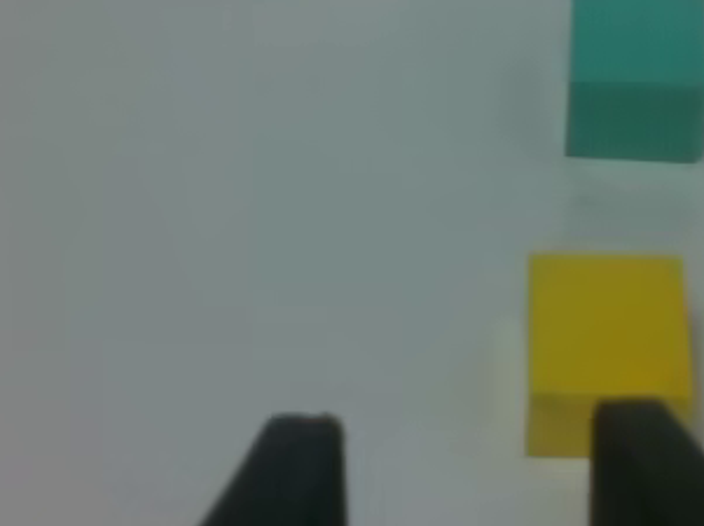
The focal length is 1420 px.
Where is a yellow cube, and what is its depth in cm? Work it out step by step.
Location: (606, 340)
Edges: (529, 355), (693, 355)
Span in the image = 693 - 529 = 164 px
Real span ≈ 4.1 cm
Distance from the camera = focal length · real span / span in the image = 1420 · 4.1 / 164 = 35.5 cm
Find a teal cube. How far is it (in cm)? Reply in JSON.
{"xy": [637, 68], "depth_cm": 40.9}
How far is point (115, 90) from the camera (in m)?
0.458
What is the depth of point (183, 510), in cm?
36.9
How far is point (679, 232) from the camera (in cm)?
41.7
